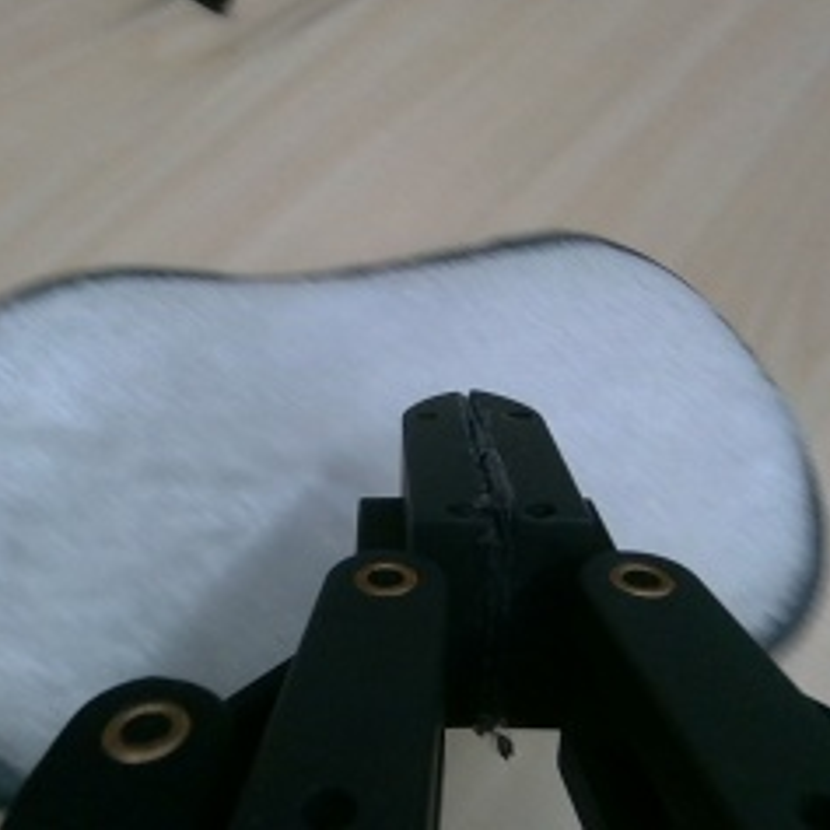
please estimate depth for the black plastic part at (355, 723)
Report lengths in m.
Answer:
roughly 0.065 meters
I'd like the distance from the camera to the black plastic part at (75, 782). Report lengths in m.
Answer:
roughly 0.062 meters
